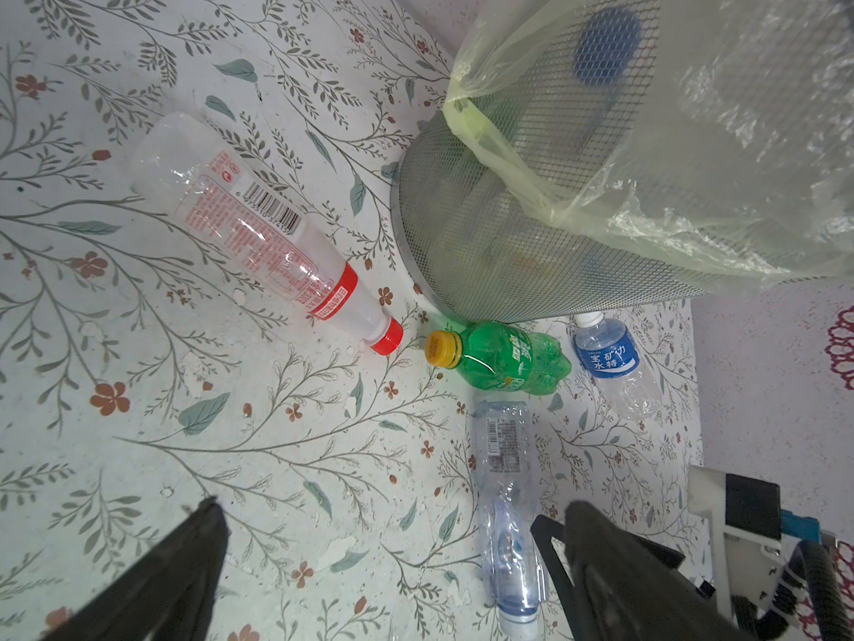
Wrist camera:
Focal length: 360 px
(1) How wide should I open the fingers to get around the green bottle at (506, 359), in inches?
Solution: ~2.3 in.
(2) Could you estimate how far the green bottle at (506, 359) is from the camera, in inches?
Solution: ~12.6 in.
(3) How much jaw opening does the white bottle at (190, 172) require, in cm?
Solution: ~4.7 cm.
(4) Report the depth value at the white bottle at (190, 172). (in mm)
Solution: ~196 mm.
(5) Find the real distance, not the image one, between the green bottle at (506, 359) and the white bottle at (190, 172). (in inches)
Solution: ~10.4 in.
